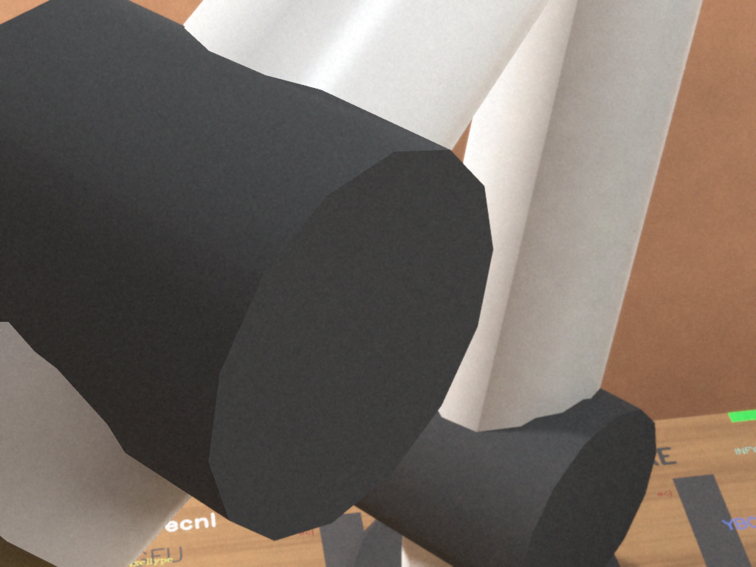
depth at point (466, 505): 71.2cm
range point (78, 133) to point (427, 492): 36.2cm
sensor-to-point (78, 133) distance: 39.3cm
range point (754, 370) to point (484, 430): 66.8cm
point (167, 234) → point (643, 523) length: 55.2cm
